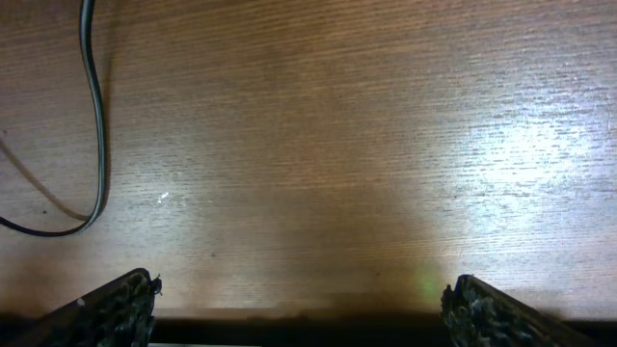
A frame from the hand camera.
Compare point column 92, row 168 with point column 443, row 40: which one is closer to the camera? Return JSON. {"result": "point column 443, row 40"}
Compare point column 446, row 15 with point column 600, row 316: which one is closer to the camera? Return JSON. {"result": "point column 446, row 15"}
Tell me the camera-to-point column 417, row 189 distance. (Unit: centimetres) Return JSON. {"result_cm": 19.0}
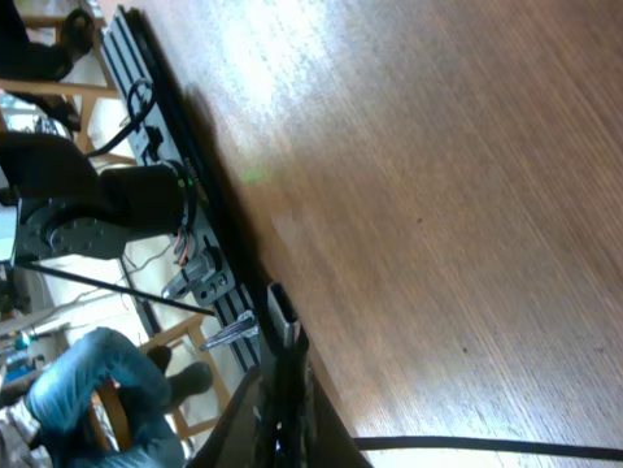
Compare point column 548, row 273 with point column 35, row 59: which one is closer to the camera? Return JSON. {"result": "point column 548, row 273"}
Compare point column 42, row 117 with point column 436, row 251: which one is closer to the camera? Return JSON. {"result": "point column 436, row 251"}
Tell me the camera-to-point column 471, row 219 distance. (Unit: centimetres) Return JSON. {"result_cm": 23.8}
